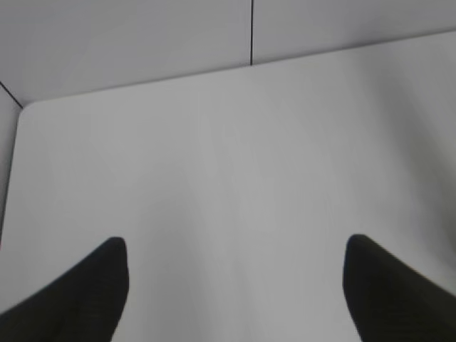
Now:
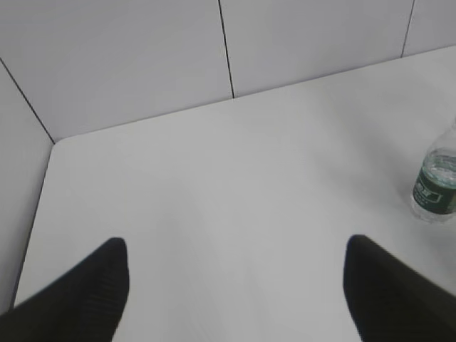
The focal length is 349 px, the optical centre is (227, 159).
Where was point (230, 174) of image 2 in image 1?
[246, 184]
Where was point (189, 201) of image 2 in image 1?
[195, 217]
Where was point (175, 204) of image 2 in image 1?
[178, 221]
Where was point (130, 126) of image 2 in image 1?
[119, 92]
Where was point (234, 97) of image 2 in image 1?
[252, 63]
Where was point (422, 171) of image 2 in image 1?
out of view
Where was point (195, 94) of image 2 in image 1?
[203, 58]
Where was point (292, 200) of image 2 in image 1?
[321, 232]
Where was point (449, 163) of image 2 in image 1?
out of view
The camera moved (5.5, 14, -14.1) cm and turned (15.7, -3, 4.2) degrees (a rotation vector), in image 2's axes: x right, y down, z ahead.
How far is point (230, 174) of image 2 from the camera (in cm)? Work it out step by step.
Match in image 1: (246, 184)
Lens distortion: small
With the camera's turn undone = (246, 184) rotated by (-15.7, 3, -4.2) degrees = (272, 283)
Parallax in y = 283 - 174 = 109 px
Pixels from centre = 283 - 159 = 124 px
Depth = (focal length · move down - pixels from centre · move ahead) / parallax = (349 · 14 - 124 · (-14.1)) / 109 = (4886 - (-1748.4)) / 109 = 6634.4 / 109 = 60.9 cm
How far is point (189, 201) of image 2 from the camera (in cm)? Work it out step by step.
Match in image 1: (195, 217)
Lens distortion: small
With the camera's turn undone = (195, 217) rotated by (-15.7, 3, -4.2) degrees = (220, 324)
Parallax in y = 324 - 201 = 123 px
Pixels from centre = 324 - 159 = 165 px
Depth = (focal length · move down - pixels from centre · move ahead) / parallax = (349 · 14 - 165 · (-14.1)) / 123 = (4886 - (-2326.5)) / 123 = 7212.5 / 123 = 58.6 cm
